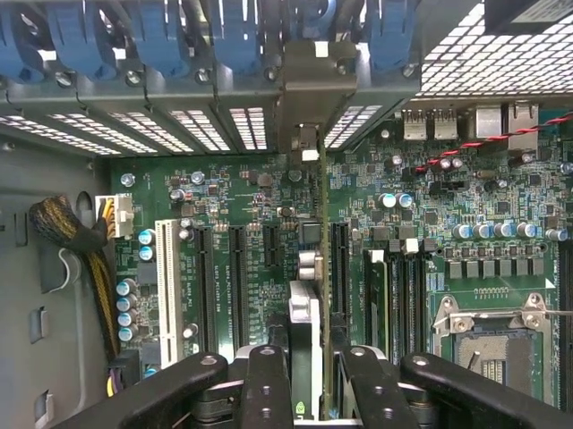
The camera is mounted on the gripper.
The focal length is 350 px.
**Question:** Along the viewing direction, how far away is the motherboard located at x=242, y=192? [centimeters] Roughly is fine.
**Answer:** 21 centimetres

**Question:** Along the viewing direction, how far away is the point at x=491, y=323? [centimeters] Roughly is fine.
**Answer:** 22 centimetres

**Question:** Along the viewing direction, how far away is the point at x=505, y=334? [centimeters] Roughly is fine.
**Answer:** 22 centimetres

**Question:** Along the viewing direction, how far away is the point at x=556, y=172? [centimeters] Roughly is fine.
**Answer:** 22 centimetres

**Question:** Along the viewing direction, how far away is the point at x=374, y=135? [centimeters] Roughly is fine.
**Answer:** 21 centimetres

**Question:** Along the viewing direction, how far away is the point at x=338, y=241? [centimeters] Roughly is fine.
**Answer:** 21 centimetres

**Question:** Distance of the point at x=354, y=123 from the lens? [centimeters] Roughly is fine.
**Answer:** 15 centimetres

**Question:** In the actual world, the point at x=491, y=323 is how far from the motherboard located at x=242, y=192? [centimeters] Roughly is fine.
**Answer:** 18 centimetres

